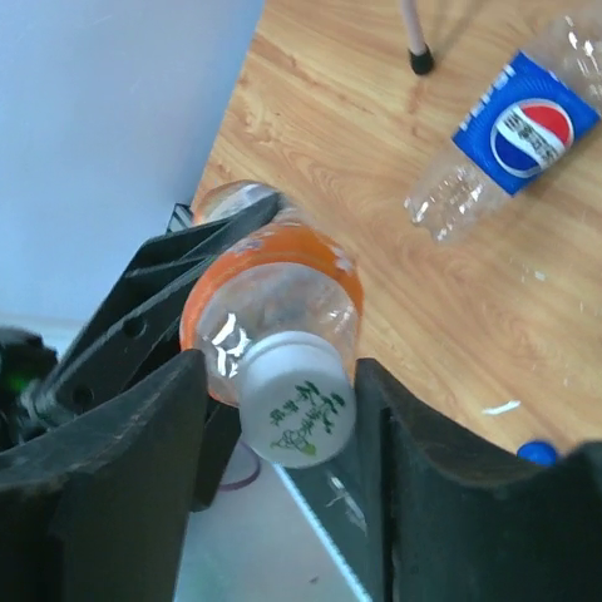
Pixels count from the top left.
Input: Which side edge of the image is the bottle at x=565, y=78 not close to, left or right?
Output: left
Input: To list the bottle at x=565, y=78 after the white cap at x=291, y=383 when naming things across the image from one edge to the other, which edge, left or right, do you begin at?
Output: left
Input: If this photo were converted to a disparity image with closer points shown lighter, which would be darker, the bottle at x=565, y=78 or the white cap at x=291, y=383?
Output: the bottle
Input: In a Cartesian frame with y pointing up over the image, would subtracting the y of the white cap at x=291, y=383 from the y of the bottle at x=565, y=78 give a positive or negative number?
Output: positive
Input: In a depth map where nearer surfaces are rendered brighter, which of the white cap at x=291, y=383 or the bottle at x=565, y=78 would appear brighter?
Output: the white cap
